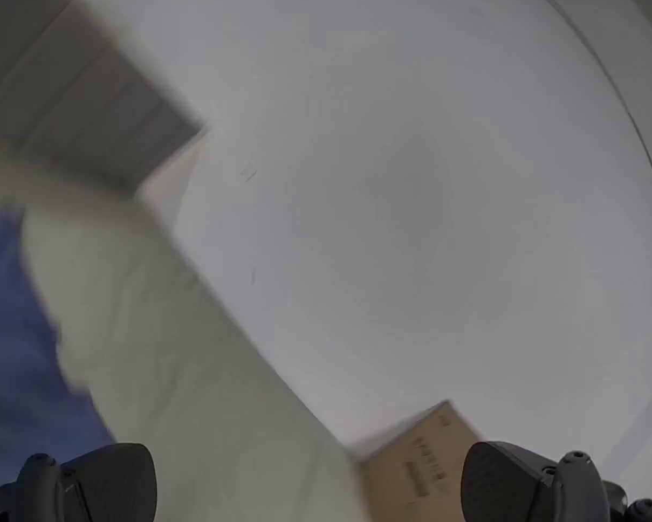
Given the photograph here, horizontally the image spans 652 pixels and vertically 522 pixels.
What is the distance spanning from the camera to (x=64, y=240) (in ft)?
1.724

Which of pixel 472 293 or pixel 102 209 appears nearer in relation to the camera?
pixel 102 209

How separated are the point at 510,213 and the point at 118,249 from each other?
1.446 meters

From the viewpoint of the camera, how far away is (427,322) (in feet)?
3.799

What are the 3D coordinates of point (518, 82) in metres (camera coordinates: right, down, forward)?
(0.937, -0.913, 1.173)

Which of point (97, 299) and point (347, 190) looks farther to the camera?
point (347, 190)

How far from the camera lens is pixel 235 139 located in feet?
3.689

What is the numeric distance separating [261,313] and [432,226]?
29.06 inches

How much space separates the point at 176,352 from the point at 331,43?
132.0 cm

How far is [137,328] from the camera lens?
1.894ft

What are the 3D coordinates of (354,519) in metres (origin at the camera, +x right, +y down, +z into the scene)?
(0.096, 0.752, 0.683)

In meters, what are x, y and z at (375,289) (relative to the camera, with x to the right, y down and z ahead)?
(0.186, 0.105, 1.149)

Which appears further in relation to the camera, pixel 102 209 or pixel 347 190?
pixel 347 190

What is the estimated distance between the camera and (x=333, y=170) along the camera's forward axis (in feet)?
3.743

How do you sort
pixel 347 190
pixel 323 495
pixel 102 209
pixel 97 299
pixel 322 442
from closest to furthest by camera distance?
pixel 97 299 → pixel 323 495 → pixel 102 209 → pixel 322 442 → pixel 347 190

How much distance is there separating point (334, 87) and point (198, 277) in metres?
0.934

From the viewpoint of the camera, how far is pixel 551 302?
1.179 m

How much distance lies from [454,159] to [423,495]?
4.171ft

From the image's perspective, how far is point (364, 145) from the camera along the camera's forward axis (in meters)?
1.146

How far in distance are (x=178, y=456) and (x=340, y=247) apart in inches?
34.72

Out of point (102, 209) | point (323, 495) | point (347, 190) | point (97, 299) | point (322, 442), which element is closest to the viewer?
point (97, 299)

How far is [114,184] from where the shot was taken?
0.845 meters

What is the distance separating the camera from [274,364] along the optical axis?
1127 millimetres
